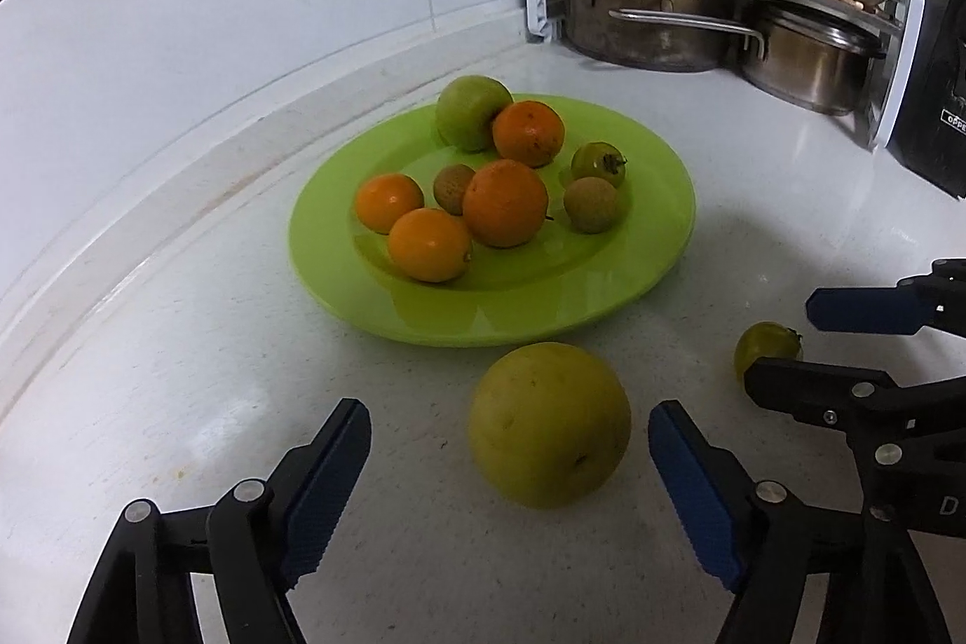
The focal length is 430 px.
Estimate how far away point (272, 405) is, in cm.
16.3
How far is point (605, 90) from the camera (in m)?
0.352
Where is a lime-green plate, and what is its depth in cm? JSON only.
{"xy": [561, 281], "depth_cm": 18.3}
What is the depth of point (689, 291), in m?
0.189
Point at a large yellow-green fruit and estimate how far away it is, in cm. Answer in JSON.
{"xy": [549, 410], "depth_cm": 11.0}
